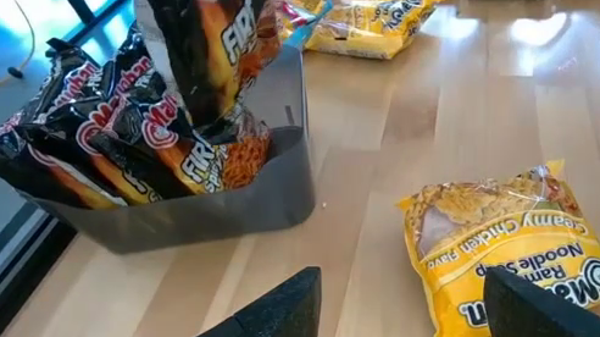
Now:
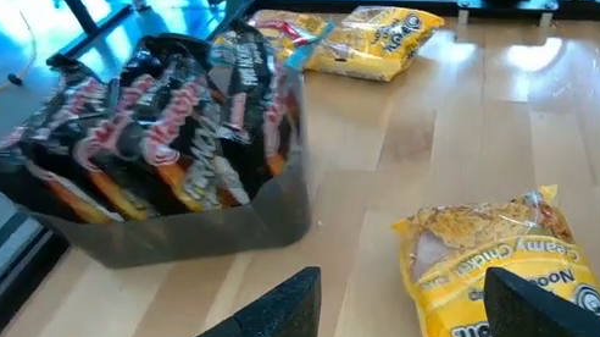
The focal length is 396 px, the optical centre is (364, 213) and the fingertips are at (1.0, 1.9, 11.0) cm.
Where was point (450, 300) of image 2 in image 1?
[457, 276]
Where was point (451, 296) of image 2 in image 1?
[459, 272]
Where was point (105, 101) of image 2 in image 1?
[101, 84]
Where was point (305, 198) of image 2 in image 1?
[309, 179]
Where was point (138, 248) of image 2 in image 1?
[143, 233]
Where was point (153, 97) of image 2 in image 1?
[149, 78]
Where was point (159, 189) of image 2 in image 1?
[160, 172]
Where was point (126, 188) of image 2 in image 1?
[127, 172]
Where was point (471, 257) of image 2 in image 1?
[477, 232]
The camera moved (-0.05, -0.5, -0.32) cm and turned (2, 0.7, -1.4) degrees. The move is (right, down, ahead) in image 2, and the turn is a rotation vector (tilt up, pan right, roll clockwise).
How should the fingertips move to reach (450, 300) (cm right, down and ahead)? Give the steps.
Match in image 1: (457, 276)
Lens distortion: small
Without the rotation = (457, 276) rotated by (-2, -0.7, 1.4) degrees = (451, 292)
Disparity in y = 292 - 300 = -8 px, too small to triangulate
Estimated depth ≈ 23.8 cm
Right of the camera = (x - centre x) · depth / focal length = (450 - 364) · 23.8 / 396 = 5.2 cm
Down from the camera = (y - centre y) · depth / focal length = (300 - 213) · 23.8 / 396 = 5.2 cm
Offset = (right, down, depth) - fingertips = (5.2, 5.2, 23.8) - (1.0, 1.9, 11.0) = (4.2, 3.3, 12.8) cm
Is that point where the fingertips would close? no
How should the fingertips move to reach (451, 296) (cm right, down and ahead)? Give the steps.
Match in image 1: (459, 272)
Lens distortion: small
Without the rotation = (459, 272) rotated by (-2, -0.7, 1.4) degrees = (453, 288)
Disparity in y = 288 - 296 = -8 px, too small to triangulate
Estimated depth ≈ 23.9 cm
Right of the camera = (x - centre x) · depth / focal length = (451 - 364) · 23.9 / 396 = 5.3 cm
Down from the camera = (y - centre y) · depth / focal length = (296 - 213) · 23.9 / 396 = 5.0 cm
Offset = (right, down, depth) - fingertips = (5.3, 5.0, 23.9) - (1.0, 1.9, 11.0) = (4.3, 3.1, 12.9) cm
Is that point where the fingertips would close? no
